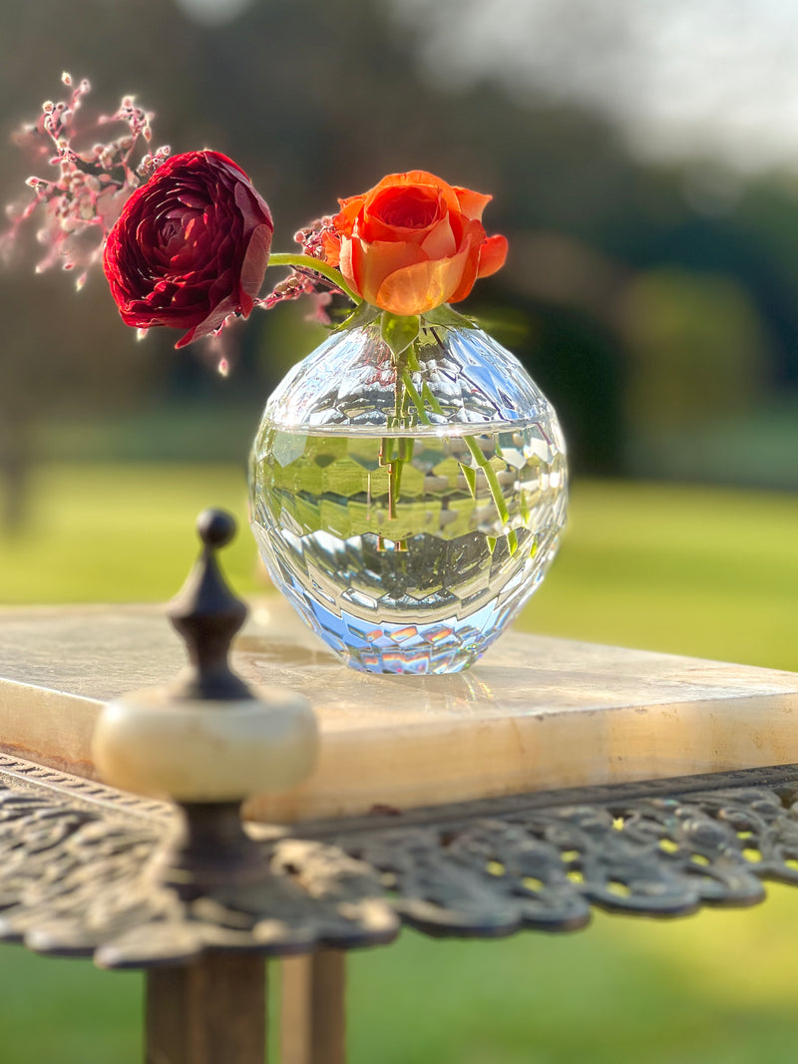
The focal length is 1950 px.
- the dark finial at (208, 618) size along longest axis (cm): 4.7
- more distant of the dark finial at (208, 618) / the round faceted glass vase at (407, 496): round faceted glass vase
- the dark finial at (208, 618)_width (cm): 1.9
- the round faceted glass vase at (407, 496) width, estimated (cm): 10.2
